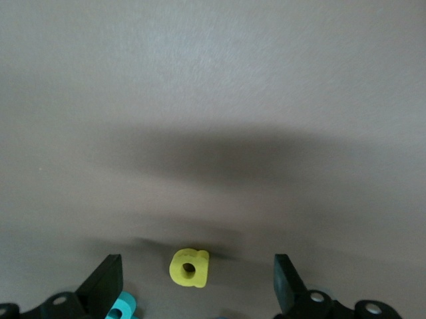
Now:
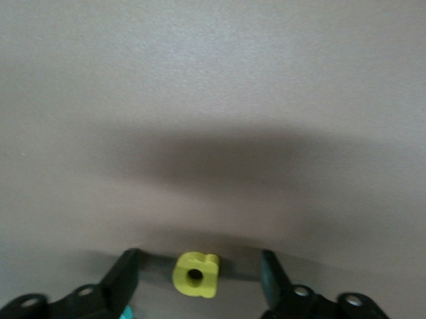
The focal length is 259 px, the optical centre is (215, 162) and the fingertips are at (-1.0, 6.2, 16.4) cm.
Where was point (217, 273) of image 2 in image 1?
[209, 265]
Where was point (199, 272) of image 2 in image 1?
[192, 266]
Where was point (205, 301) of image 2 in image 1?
[198, 290]
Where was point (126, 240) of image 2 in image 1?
[127, 228]
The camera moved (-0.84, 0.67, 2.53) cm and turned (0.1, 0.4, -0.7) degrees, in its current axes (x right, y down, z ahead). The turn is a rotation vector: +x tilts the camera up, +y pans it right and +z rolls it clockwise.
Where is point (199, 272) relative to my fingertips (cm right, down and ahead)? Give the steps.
In image 1: (192, 266)
Lens distortion: small
With the camera's turn undone = (192, 266) rotated by (-0.1, -0.4, 0.7) degrees = (189, 266)
Parallax in x = 189 - 199 = -10 px
Pixels from centre = 189 - 215 = -26 px
Depth = (focal length * move right - pixels from centre * move ahead) / parallax = (259 * (-0.84) - (-26) * 2.53) / (-10) = (-217.56 - (-65.78)) / (-10) = -151.78 / (-10) = 15.2 cm
Right of the camera = (x - centre x) * depth / focal length = (199 - 215) * 15.2 / 259 = -0.9 cm
Down from the camera = (y - centre y) * depth / focal length = (272 - 162) * 15.2 / 259 = 6.5 cm
Offset = (right, down, depth) - fingertips = (-0.9, 6.5, 15.2) - (-1.0, 6.2, 16.4) = (0.1, 0.3, -1.2) cm
Is that point where the fingertips would close? yes
